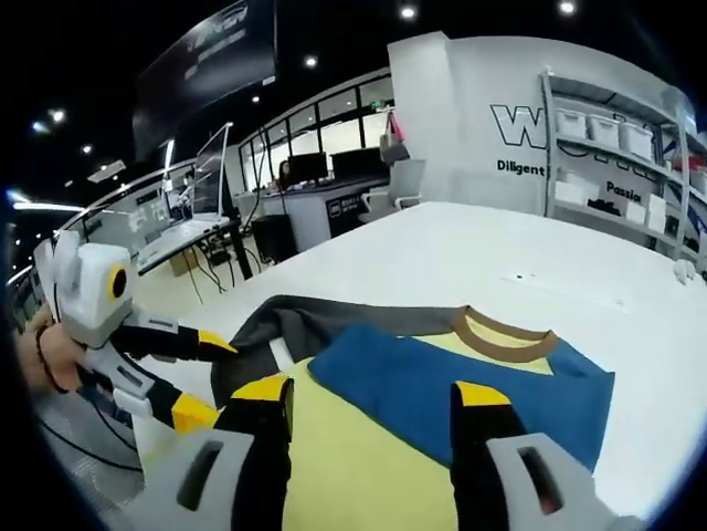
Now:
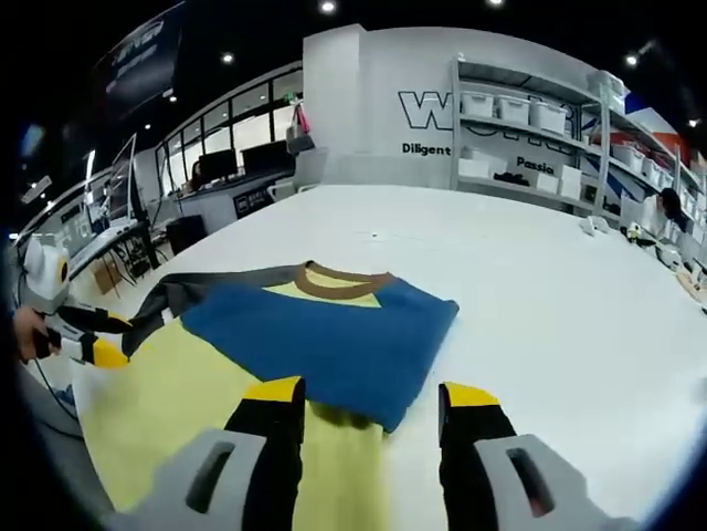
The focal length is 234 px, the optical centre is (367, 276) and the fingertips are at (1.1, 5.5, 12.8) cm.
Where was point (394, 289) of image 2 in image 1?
[562, 353]
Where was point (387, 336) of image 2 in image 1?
[566, 412]
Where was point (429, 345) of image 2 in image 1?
[599, 424]
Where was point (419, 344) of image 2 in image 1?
[592, 423]
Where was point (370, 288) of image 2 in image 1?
[541, 350]
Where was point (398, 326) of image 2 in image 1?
[572, 401]
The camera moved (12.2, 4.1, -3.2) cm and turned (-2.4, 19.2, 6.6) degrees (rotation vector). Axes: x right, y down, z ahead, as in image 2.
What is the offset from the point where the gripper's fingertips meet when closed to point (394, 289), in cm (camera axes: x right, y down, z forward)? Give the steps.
In image 1: (562, 353)
Lens distortion: too large to triangulate
Depth ≈ 28.8 cm
Right of the camera ≈ 3.5 cm
Down from the camera ≈ 1.6 cm
From the fingertips = (right, down, depth) - fingertips = (3.5, 1.6, 28.8) - (1.1, 5.5, 12.8) = (2.4, -3.9, 16.0) cm
Between the fingers? no
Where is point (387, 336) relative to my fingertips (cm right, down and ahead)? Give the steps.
In image 1: (566, 412)
Lens distortion: too large to triangulate
Depth ≈ 21.6 cm
Right of the camera ≈ 1.9 cm
Down from the camera ≈ 5.7 cm
From the fingertips = (right, down, depth) - fingertips = (1.9, 5.7, 21.6) - (1.1, 5.5, 12.8) = (0.8, 0.2, 8.8) cm
Between the fingers? no
